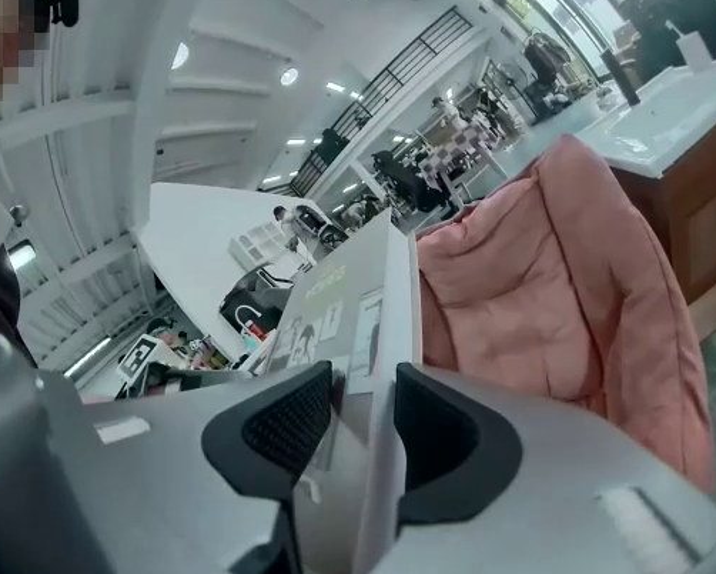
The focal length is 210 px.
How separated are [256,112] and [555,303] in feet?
24.599

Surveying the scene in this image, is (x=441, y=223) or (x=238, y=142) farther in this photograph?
(x=238, y=142)

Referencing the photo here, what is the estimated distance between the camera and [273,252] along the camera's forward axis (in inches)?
141.79

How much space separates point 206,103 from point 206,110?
20.7 centimetres

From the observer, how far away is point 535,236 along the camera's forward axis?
37.1cm

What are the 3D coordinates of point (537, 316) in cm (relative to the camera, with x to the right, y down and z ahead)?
(40.2, 7.7, 40.5)

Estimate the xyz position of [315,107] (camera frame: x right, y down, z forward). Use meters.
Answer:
(-1.399, -5.650, 5.437)

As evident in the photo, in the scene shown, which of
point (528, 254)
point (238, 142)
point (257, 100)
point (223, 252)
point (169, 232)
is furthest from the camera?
point (238, 142)

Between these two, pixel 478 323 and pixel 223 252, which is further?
pixel 223 252

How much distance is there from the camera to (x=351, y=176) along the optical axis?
641.1cm

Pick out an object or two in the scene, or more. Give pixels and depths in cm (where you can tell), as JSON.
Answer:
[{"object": "sofa", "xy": [556, 286], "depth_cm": 36.2}, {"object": "book", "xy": [341, 329]}]

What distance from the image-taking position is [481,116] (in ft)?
13.297

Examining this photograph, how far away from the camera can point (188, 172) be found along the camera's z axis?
4.882 metres

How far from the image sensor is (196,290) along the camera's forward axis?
82.25 inches

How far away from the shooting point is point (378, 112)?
184.37 inches

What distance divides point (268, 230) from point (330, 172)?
358.2 cm

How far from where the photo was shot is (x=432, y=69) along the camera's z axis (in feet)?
11.754

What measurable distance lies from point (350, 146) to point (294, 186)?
2660mm
